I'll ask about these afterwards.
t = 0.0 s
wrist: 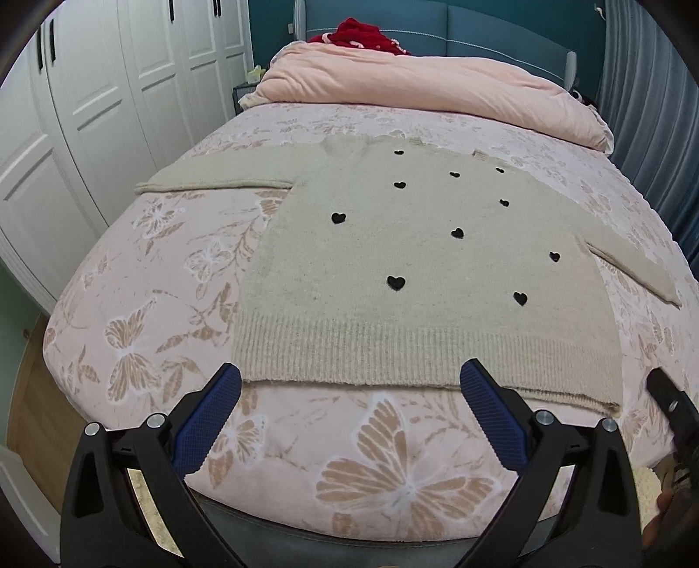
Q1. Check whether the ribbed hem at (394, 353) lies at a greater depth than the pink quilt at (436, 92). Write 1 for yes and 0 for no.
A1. 0

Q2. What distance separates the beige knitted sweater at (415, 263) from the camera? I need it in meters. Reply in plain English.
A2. Maybe 0.303 m.

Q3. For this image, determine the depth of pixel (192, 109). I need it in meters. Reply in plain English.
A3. 1.119 m from the camera.

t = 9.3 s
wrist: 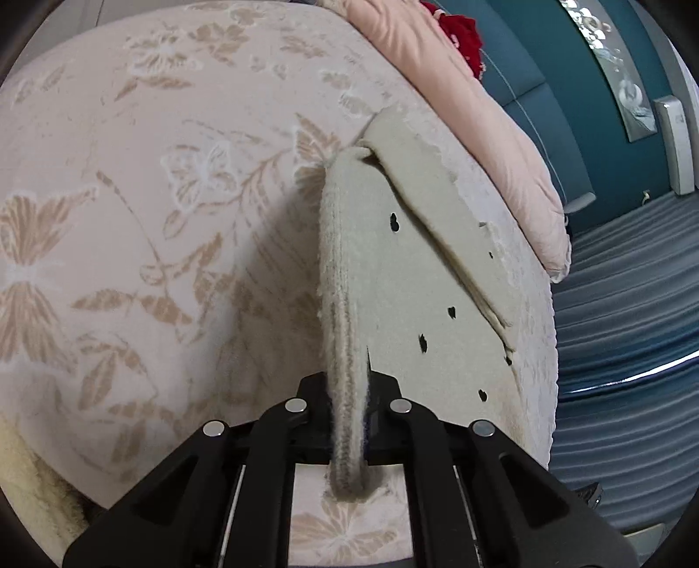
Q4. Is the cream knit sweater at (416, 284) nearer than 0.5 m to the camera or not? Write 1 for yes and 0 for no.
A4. 1

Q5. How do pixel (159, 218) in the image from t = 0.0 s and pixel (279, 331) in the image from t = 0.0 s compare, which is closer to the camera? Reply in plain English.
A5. It looks like pixel (279, 331) in the image from t = 0.0 s is nearer.

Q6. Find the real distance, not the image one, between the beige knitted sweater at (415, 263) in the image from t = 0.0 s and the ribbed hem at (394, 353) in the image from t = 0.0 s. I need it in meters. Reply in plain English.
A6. Best guess: 0.117 m.

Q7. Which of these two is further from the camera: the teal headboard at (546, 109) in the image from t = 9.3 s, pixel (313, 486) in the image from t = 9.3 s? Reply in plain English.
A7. The teal headboard at (546, 109) in the image from t = 9.3 s is deeper.

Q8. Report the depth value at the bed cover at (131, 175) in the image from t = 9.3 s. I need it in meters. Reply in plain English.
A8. It's 0.134 m away.

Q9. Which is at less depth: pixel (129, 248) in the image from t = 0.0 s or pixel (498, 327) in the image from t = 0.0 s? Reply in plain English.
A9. It's pixel (498, 327) in the image from t = 0.0 s.

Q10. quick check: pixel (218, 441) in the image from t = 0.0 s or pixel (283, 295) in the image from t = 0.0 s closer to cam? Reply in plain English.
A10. Pixel (218, 441) in the image from t = 0.0 s sits closer.

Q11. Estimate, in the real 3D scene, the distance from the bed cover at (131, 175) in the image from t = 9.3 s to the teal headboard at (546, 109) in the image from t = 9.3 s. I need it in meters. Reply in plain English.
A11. Around 2.035 m.

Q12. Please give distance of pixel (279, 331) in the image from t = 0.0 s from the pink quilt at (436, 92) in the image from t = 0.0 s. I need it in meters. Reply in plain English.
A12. The distance is about 0.942 m.

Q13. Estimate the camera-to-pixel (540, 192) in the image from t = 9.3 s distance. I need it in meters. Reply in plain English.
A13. Roughly 1.067 m from the viewpoint.

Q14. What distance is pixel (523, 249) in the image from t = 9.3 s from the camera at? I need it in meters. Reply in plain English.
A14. Roughly 0.987 m from the viewpoint.

